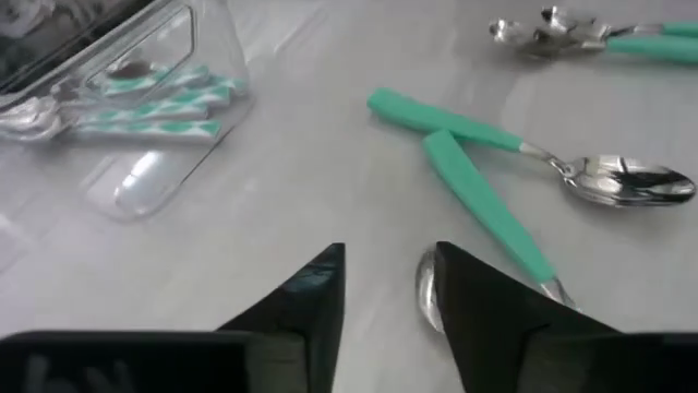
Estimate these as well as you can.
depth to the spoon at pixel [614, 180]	19.4 centimetres.
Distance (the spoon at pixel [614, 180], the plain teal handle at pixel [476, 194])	7.5 centimetres.
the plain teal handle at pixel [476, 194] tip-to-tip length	10.8 centimetres.
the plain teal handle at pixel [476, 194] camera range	20.2 centimetres.
